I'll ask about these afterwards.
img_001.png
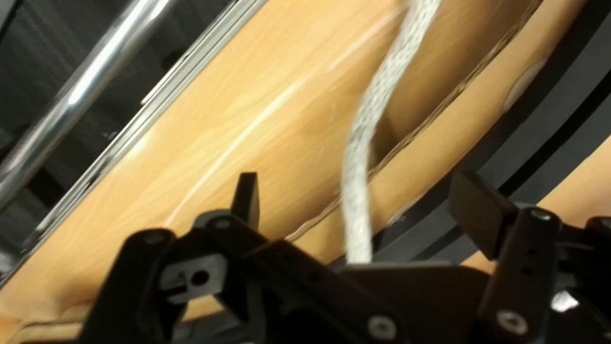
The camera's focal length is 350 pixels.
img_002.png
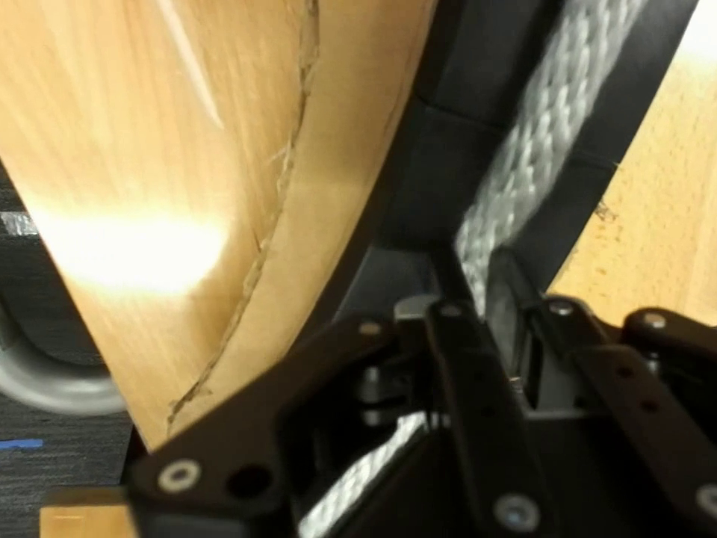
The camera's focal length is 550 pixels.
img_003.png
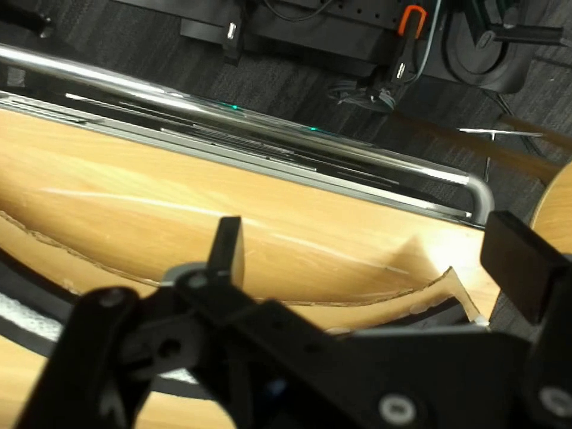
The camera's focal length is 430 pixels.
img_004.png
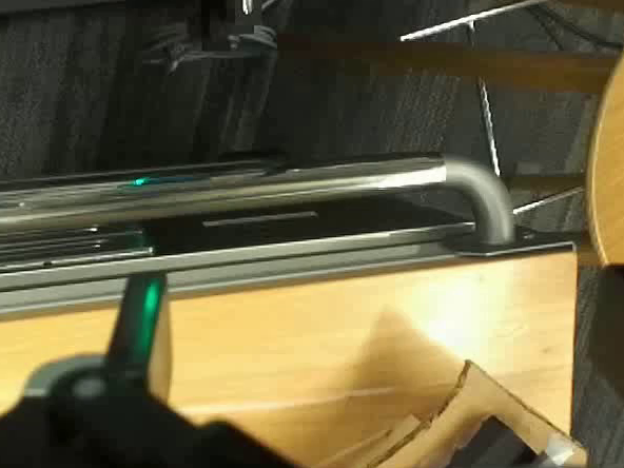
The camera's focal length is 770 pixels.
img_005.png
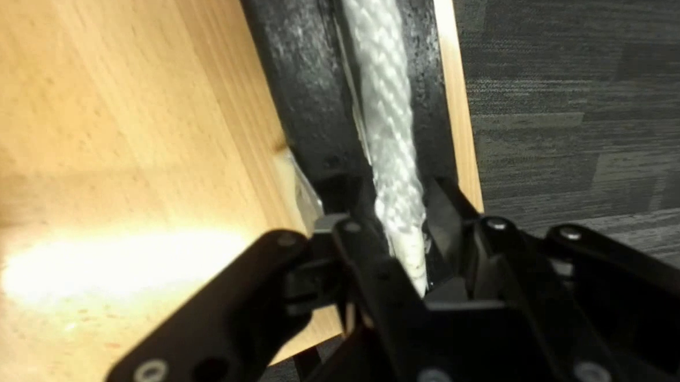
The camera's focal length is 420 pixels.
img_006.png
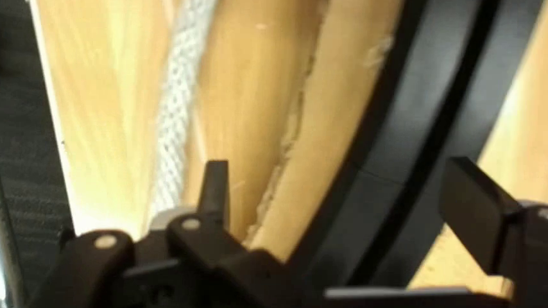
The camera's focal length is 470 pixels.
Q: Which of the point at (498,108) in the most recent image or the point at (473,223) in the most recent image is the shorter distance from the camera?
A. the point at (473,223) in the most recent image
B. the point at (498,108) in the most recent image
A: A. the point at (473,223) in the most recent image
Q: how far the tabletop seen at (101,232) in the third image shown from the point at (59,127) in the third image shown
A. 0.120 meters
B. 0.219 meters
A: A. 0.120 meters
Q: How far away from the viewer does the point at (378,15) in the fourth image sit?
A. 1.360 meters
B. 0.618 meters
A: A. 1.360 meters
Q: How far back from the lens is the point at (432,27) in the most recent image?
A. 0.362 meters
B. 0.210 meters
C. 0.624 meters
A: B. 0.210 meters
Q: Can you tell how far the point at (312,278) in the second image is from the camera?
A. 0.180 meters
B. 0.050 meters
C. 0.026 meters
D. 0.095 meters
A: A. 0.180 meters
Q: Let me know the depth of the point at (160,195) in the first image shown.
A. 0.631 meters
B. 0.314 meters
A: B. 0.314 meters
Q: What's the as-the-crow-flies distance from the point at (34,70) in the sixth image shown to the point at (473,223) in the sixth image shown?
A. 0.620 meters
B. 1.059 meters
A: B. 1.059 meters
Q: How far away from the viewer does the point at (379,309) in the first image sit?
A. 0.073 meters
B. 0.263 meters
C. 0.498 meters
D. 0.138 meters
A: A. 0.073 meters
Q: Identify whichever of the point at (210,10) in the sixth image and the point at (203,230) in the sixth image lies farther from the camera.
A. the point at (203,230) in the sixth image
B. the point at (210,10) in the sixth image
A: B. the point at (210,10) in the sixth image
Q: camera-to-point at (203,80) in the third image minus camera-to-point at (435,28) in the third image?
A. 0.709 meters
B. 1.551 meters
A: A. 0.709 meters
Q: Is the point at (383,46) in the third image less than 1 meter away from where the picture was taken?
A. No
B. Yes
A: B. Yes
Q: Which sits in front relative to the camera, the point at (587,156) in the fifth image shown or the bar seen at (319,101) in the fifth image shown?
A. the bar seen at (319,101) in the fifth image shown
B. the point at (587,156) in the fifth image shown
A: A. the bar seen at (319,101) in the fifth image shown
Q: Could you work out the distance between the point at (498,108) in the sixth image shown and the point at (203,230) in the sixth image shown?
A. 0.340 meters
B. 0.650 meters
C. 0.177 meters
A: C. 0.177 meters
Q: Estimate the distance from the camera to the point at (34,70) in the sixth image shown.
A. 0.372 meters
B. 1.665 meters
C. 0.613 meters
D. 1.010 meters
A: D. 1.010 meters
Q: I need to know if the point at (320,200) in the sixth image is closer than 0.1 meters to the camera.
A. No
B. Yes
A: A. No
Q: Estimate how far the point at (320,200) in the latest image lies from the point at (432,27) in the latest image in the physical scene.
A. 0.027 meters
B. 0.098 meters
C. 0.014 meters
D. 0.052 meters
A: B. 0.098 meters
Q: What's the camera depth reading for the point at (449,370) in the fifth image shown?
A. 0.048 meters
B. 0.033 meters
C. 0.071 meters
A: C. 0.071 meters
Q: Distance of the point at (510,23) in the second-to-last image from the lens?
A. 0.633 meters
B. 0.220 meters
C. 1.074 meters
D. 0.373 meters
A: C. 1.074 meters
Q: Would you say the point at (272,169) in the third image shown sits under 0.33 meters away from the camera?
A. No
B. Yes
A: A. No
